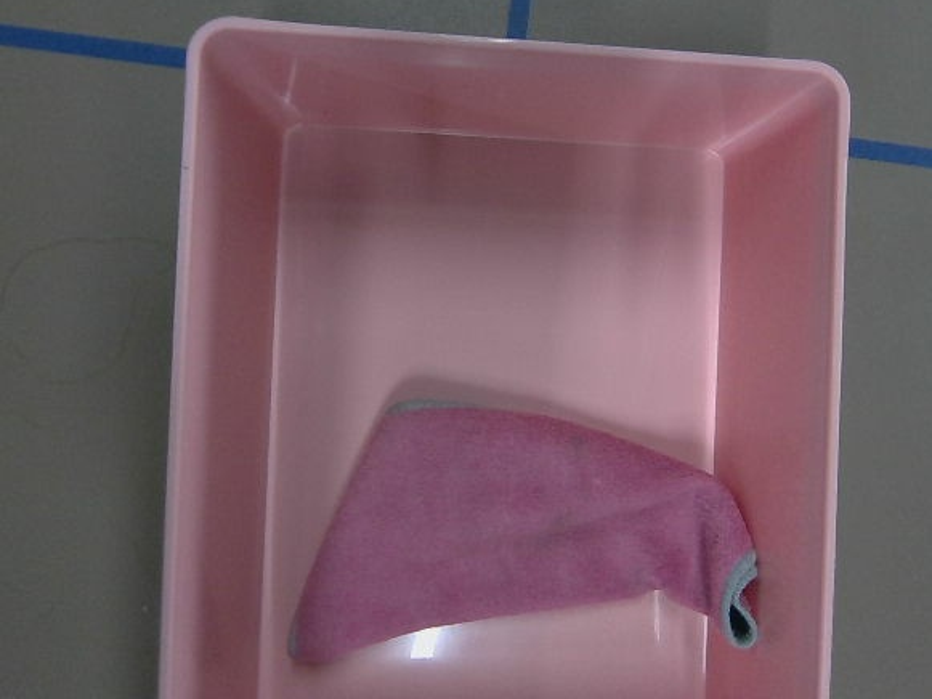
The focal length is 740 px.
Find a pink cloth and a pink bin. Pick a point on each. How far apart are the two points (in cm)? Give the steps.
Pink cloth: pixel (478, 513), depth ≈ 35.2 cm
Pink bin: pixel (589, 234), depth ≈ 37.5 cm
Offset in the image plane ≈ 14.6 cm
Depth offset = 37.5 - 35.2 = 2.3 cm
Distance = √(offset in the image plane² + depth offset²) = √(14.6² + 2.3²) = 14.8 cm
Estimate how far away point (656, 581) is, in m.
0.359
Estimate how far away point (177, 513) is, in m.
0.263
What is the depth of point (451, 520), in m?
0.351
